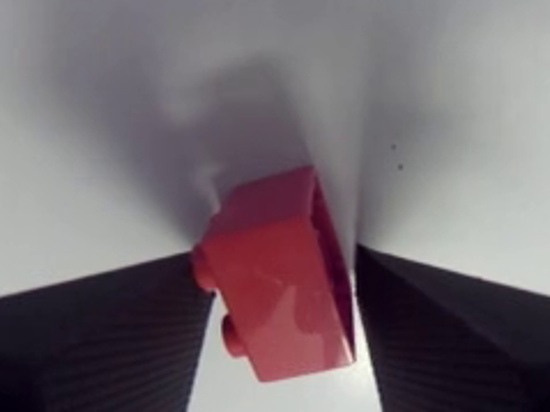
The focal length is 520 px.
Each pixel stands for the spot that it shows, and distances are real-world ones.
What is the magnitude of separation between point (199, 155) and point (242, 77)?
20 mm

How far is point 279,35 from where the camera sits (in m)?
0.105

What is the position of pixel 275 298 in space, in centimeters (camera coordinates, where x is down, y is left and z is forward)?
(1.6, 0.0, 9.0)

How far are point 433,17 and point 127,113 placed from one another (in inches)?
2.78

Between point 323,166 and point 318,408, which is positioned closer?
point 323,166

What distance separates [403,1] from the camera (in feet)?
0.328

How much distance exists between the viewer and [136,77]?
111 millimetres

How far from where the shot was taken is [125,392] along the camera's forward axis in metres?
0.083

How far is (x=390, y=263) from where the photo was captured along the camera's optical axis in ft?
0.355

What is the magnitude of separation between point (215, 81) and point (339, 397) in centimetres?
8.7

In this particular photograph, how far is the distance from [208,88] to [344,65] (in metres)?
0.030

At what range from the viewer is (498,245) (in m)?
0.115

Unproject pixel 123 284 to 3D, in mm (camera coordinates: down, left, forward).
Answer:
(15, 28, 94)

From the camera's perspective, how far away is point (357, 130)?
0.110 meters

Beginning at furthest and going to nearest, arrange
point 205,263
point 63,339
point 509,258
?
1. point 509,258
2. point 205,263
3. point 63,339

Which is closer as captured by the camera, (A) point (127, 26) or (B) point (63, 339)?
(B) point (63, 339)

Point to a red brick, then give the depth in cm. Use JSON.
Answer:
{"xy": [284, 302], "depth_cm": 9.0}

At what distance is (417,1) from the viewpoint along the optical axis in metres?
0.100
